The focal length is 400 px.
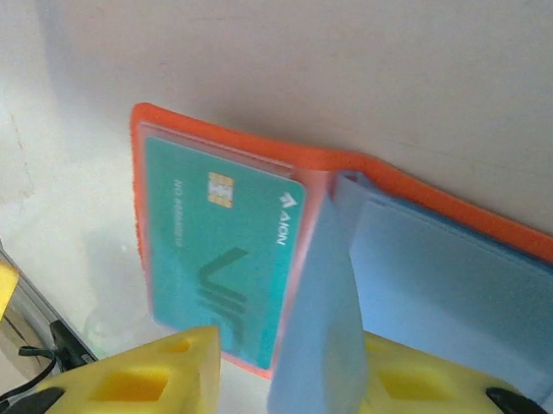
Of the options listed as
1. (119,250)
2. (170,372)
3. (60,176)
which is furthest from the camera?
(60,176)

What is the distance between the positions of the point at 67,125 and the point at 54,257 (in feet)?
0.572

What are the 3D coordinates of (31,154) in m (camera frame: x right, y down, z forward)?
(-0.199, -0.043, 0.318)

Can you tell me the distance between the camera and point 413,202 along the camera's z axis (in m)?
0.102

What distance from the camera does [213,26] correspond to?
13.3cm

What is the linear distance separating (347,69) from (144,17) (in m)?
0.097

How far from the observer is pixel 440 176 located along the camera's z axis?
0.098 metres

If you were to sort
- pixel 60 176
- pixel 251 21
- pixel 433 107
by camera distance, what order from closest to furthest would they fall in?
1. pixel 433 107
2. pixel 251 21
3. pixel 60 176

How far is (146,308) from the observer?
0.830 feet

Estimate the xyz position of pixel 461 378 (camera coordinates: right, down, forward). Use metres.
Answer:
(0.031, 0.029, 0.068)

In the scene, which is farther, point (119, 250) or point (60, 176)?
point (60, 176)

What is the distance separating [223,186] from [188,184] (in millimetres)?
13

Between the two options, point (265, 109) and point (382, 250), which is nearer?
point (382, 250)

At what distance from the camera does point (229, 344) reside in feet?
0.514

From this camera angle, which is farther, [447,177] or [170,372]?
[447,177]

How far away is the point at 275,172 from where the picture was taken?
11.2 cm

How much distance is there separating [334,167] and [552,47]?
0.053 meters

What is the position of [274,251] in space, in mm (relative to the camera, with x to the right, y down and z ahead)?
(-1, 14, 124)

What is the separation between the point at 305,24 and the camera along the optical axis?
0.358 ft

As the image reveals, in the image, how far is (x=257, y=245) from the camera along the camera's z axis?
0.414 feet

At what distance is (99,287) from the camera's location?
0.998 feet

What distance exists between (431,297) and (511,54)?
5.8cm

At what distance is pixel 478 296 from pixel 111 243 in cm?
22.5
